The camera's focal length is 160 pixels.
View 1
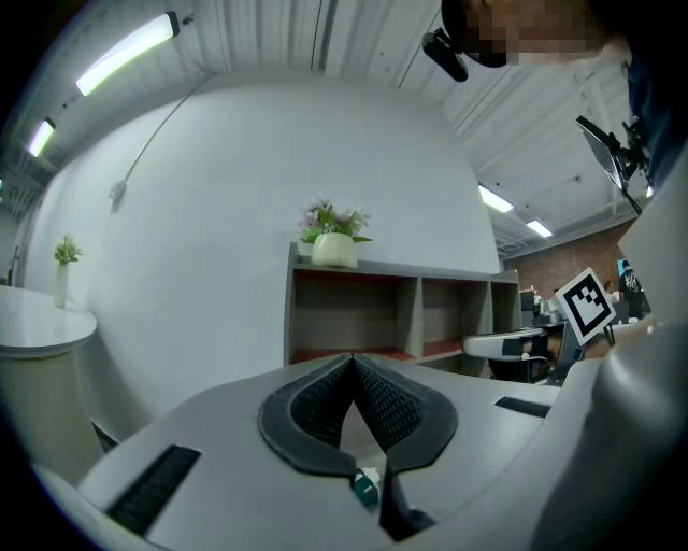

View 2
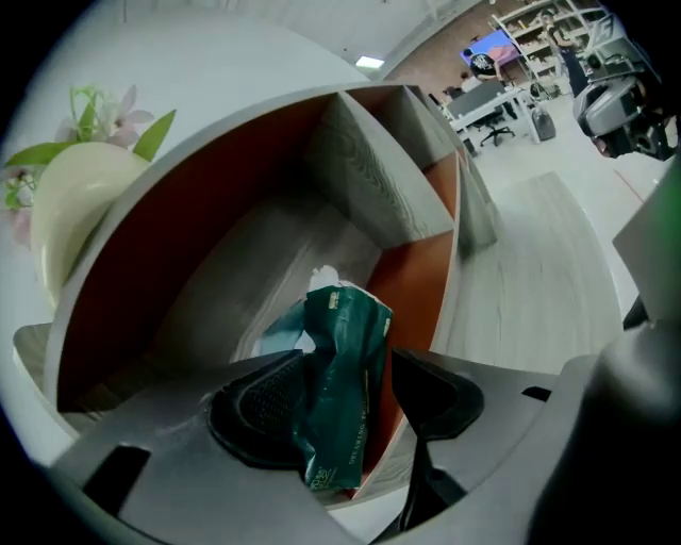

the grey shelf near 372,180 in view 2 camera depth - 7.1 inches
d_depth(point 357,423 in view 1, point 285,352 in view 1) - 4.4 inches
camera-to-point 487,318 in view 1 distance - 17.2 inches
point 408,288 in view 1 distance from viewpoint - 16.6 inches
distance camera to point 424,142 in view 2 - 12.5 inches
